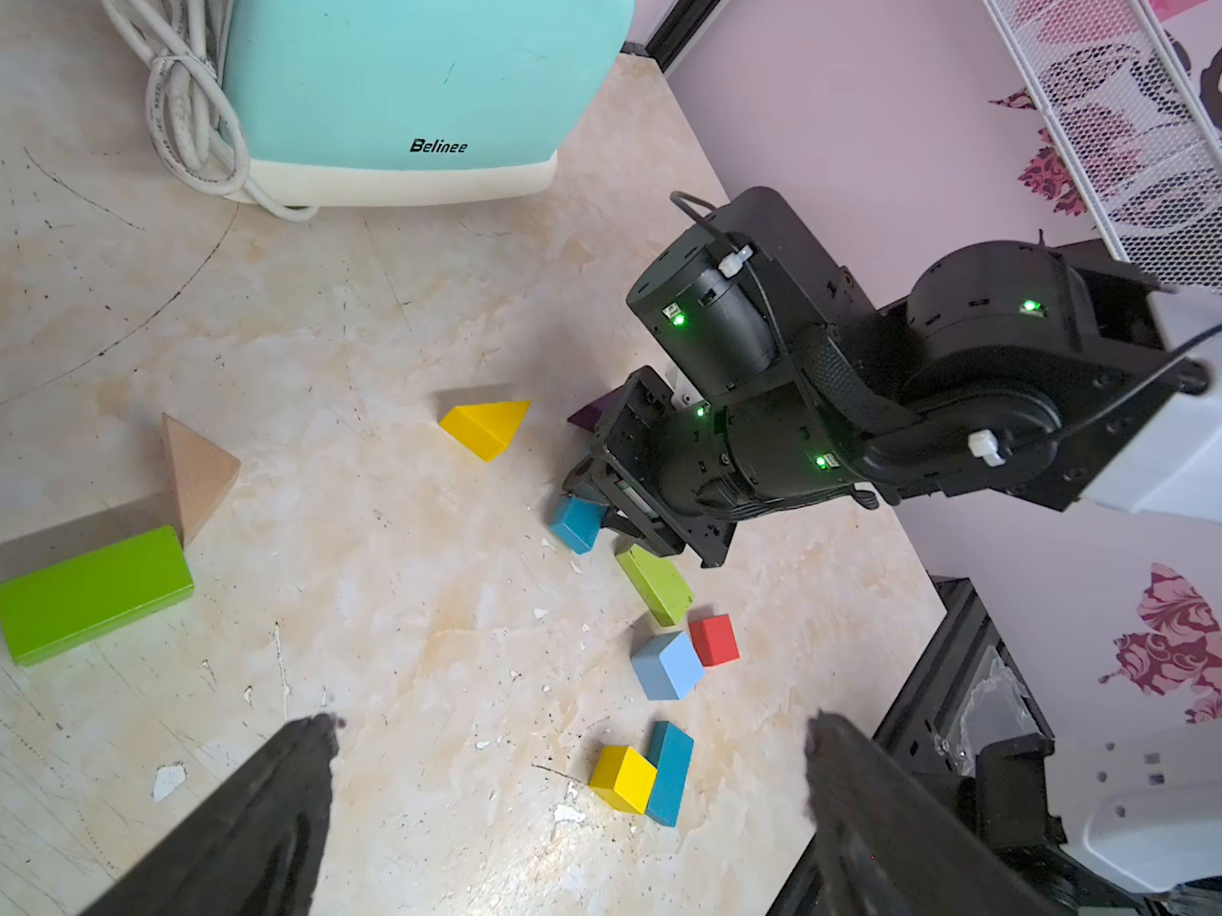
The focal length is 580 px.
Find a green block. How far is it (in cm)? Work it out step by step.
Location: (119, 584)
Edges: (80, 556), (107, 632)
Apparent span = √((107 − 80)² + (632 − 556)²) = 81 px
True span ≈ 3.1 cm
Distance from the camera = focal length × true span / apparent span = 580 × 3.1 / 81 = 22.2 cm
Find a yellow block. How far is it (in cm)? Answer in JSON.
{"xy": [486, 422], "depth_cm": 36.4}
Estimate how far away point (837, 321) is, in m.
0.217
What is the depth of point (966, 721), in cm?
57.6
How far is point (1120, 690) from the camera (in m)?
0.620
